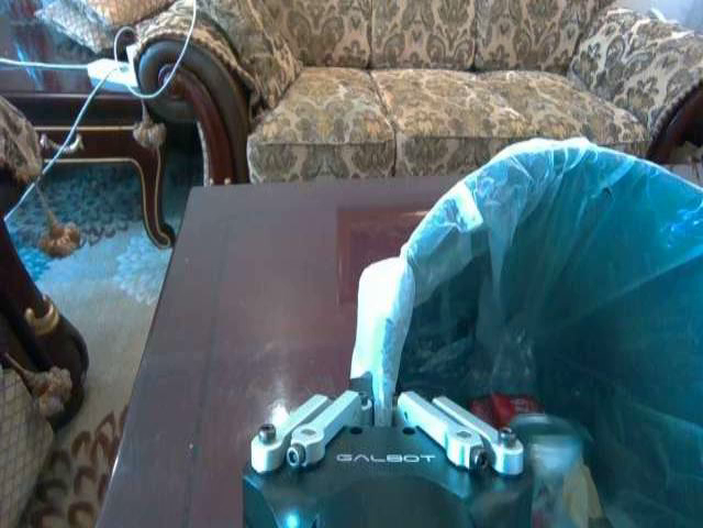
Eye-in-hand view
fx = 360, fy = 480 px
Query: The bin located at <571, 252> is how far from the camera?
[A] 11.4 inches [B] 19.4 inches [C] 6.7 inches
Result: A
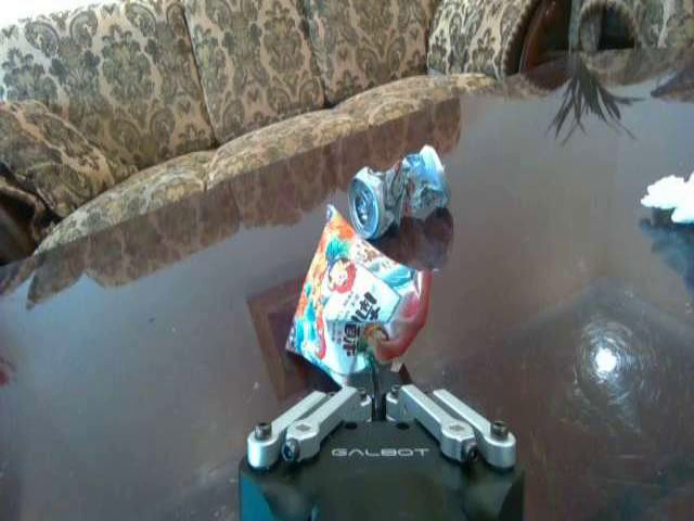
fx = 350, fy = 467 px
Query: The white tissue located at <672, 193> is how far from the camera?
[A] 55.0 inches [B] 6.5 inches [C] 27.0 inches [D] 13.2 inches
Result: D
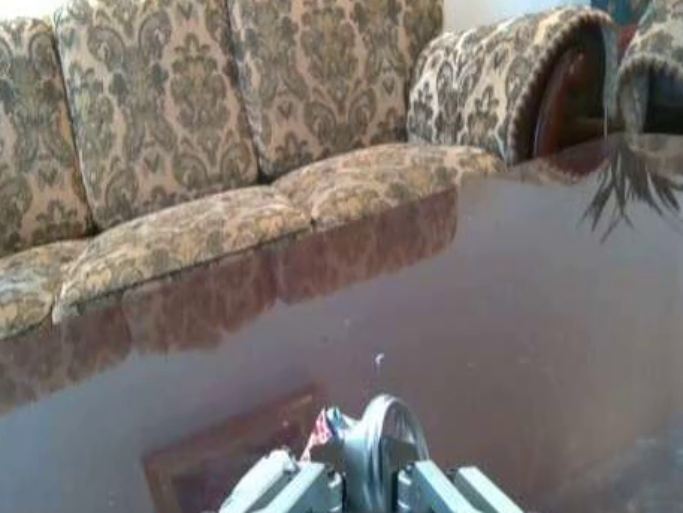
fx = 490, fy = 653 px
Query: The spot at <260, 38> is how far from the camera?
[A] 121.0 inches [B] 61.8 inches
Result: B
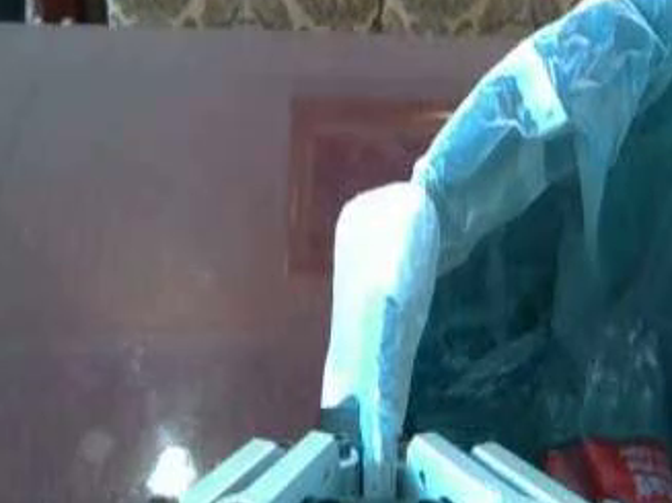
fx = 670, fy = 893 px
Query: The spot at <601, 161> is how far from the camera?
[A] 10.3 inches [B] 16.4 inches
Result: A
